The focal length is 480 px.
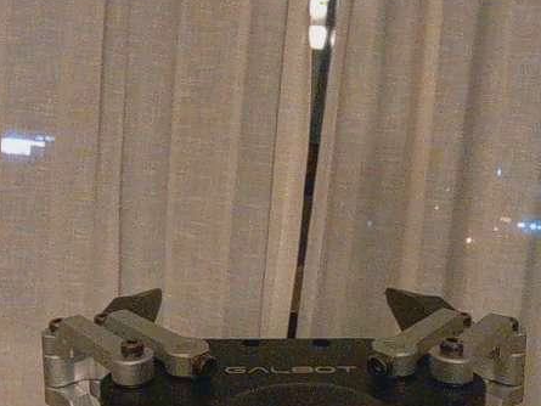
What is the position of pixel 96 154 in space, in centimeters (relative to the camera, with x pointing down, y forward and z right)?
(-7.5, 73.8, -27.3)

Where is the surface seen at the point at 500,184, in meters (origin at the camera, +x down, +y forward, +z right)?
(-0.030, 0.773, 0.365)

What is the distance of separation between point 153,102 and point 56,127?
0.508 feet

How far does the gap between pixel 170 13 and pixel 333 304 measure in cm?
53.5

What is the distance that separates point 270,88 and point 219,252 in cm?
27.4

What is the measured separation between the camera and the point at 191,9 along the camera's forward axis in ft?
2.376

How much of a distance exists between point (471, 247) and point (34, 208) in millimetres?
696

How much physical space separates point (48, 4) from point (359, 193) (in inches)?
22.41

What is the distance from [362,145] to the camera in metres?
0.769

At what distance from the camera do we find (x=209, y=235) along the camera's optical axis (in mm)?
768

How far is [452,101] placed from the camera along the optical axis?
77.0 cm

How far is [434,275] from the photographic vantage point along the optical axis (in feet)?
2.614

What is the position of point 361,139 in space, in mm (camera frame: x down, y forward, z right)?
(-102, 767, 144)

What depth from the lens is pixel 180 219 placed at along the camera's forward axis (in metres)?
0.762

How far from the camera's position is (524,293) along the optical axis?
79.9 centimetres

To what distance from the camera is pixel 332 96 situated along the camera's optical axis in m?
0.755

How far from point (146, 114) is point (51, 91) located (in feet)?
0.493

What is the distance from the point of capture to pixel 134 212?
2.501ft
